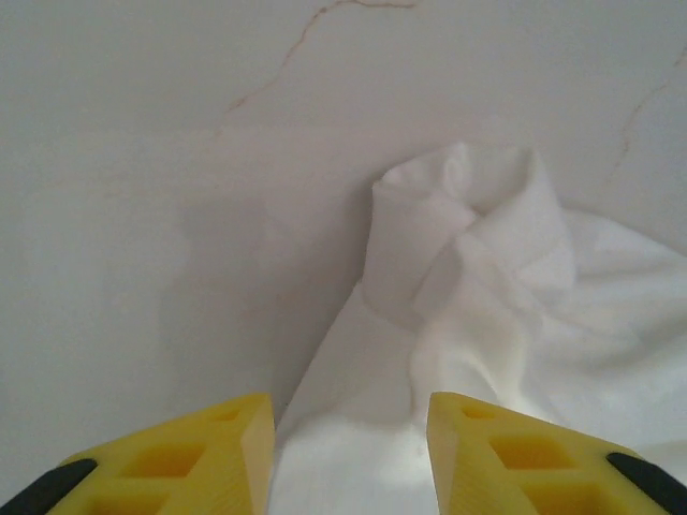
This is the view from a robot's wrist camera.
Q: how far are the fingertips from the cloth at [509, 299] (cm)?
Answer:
7.3cm
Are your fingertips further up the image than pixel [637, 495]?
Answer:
yes
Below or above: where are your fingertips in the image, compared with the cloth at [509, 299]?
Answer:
below
